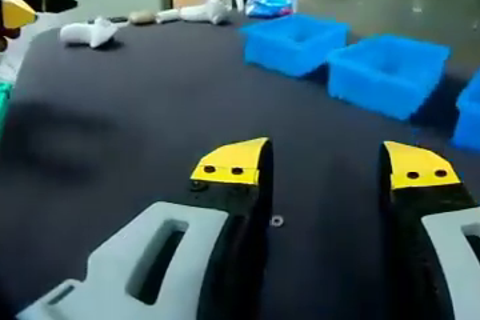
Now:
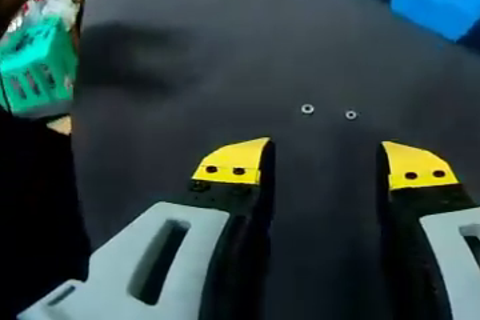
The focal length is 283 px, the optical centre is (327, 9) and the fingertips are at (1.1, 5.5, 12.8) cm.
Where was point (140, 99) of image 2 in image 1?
[59, 184]
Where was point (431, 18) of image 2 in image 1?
[376, 98]
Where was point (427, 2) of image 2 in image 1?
[370, 81]
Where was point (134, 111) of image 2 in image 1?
[52, 196]
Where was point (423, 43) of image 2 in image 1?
[366, 129]
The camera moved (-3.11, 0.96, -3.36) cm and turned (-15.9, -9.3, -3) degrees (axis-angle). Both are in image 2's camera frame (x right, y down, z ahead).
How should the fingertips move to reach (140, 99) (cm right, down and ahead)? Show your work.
Match in image 1: (59, 184)
Lens distortion: too large to triangulate
Depth ≈ 20.8 cm
Right of the camera ≈ -17.1 cm
Down from the camera ≈ 8.2 cm
From the fingertips = (right, down, depth) - fingertips = (-17.1, 8.2, 20.8) - (1.1, 5.5, 12.8) = (-18.2, 2.7, 8.0) cm
If I closed now, would that point be between the fingertips? no
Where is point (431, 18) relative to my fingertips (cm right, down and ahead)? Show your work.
Match in image 1: (376, 98)
Lens distortion: too large to triangulate
Depth ≈ 35.0 cm
Right of the camera ≈ 13.5 cm
Down from the camera ≈ 1.1 cm
From the fingertips = (right, down, depth) - fingertips = (13.5, 1.1, 35.0) - (1.1, 5.5, 12.8) = (12.4, -4.4, 22.2) cm
If I closed now, would that point be between the fingertips? no
